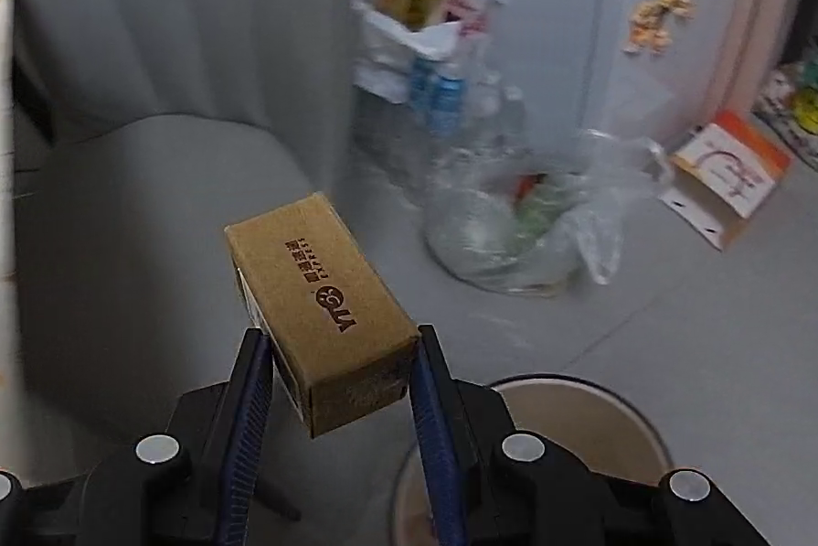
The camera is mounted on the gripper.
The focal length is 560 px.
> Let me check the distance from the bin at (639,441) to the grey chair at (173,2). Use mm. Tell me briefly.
686 mm
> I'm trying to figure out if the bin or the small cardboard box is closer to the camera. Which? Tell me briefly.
The small cardboard box sits closer.
